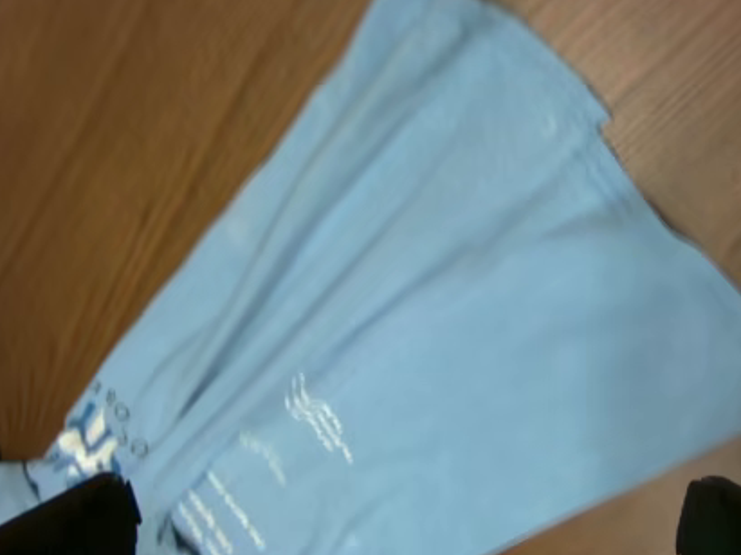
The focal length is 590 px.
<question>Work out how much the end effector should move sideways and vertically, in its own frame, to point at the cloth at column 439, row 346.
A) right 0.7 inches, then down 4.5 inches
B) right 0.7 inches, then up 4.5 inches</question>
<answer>A</answer>
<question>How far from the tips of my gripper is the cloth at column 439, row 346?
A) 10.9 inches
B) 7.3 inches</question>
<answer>A</answer>
